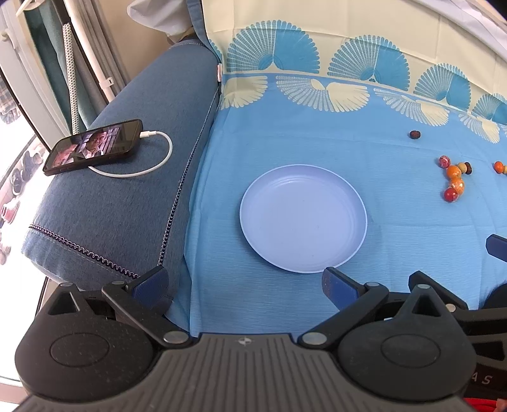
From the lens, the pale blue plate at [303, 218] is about 367 millimeters away.
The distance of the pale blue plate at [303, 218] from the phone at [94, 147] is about 333 millimeters.
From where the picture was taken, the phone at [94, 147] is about 268 millimeters away.
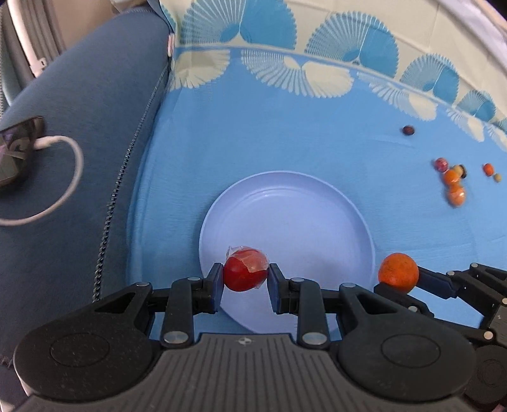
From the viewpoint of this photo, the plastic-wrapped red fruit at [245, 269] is 142 millimeters away.
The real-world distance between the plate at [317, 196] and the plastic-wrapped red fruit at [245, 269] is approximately 186 millimeters.
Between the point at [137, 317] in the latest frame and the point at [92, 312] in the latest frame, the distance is 17 millimeters.
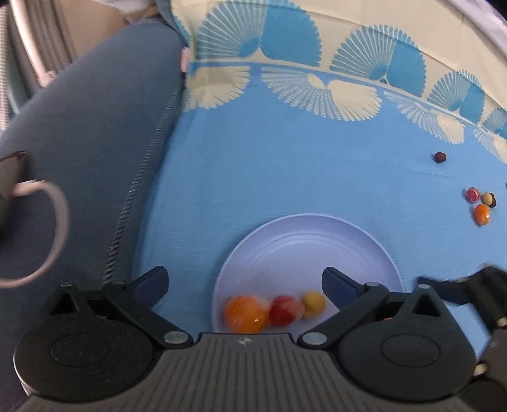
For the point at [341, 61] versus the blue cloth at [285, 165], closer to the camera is the blue cloth at [285, 165].
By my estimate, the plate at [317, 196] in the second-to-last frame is 295 millimeters from the camera.
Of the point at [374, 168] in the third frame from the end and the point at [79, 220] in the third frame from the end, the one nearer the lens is the point at [79, 220] in the third frame from the end.
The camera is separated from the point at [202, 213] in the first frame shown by 382 millimeters.
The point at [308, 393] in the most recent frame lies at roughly 39 millimeters from the camera.
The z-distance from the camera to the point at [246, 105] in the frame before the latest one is 398 millimeters.
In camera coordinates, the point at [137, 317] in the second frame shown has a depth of 69 millimeters.
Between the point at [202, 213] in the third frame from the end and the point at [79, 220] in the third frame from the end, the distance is 199 millimeters.
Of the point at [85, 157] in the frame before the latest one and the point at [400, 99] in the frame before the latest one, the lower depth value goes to the point at [85, 157] in the frame before the latest one.
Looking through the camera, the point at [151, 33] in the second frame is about 327 millimeters away.
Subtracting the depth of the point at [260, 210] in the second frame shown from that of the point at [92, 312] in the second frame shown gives -222 millimeters.
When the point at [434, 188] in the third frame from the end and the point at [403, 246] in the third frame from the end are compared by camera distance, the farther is the point at [434, 188] in the third frame from the end.
